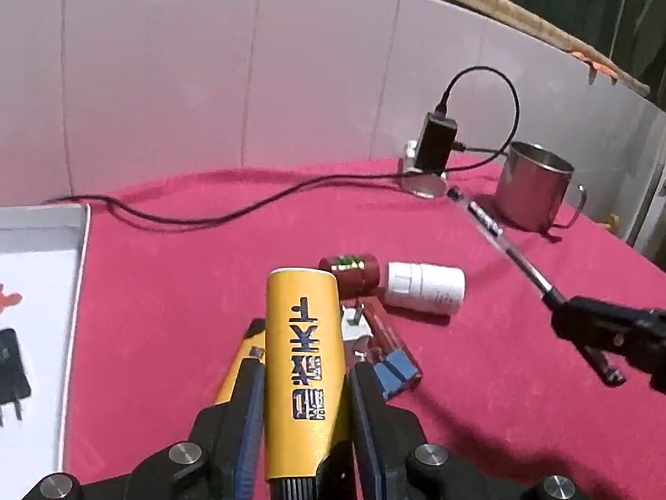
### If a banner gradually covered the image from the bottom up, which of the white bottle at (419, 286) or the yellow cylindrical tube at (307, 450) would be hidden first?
the yellow cylindrical tube

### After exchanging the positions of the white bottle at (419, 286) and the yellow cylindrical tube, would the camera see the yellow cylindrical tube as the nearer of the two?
no

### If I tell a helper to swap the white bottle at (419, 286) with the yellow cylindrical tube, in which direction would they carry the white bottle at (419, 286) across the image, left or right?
left

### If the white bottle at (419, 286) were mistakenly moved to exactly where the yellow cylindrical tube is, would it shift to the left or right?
left

